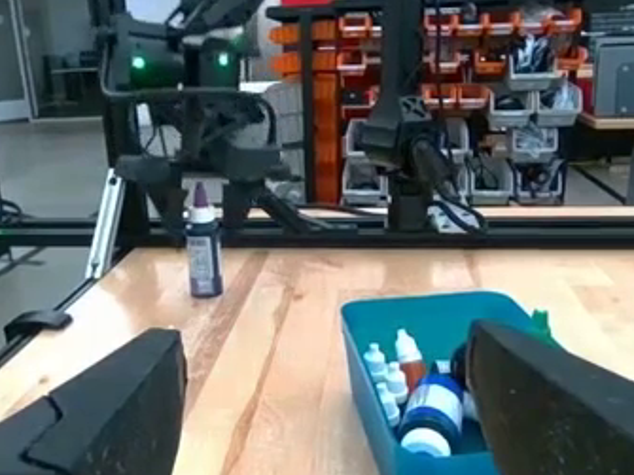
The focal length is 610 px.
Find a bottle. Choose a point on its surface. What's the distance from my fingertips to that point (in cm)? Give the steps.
Where the fingertips would meet: pixel (328, 341), depth ≈ 10.9 cm
Bottle: pixel (201, 218), depth ≈ 61.9 cm
Forward = object depth - fingertip depth = 61.9 - 10.9 = 51.0 cm
Right of the fingertips ≈ -7.8 cm
Down from the fingertips ≈ -3.8 cm
Total distance = √(forward² + right² + down²) = √(51.0² + (-7.8)² + (-3.8)²) = 51.7 cm
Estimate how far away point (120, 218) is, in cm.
77.9
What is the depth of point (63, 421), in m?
0.067
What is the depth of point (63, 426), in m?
0.066
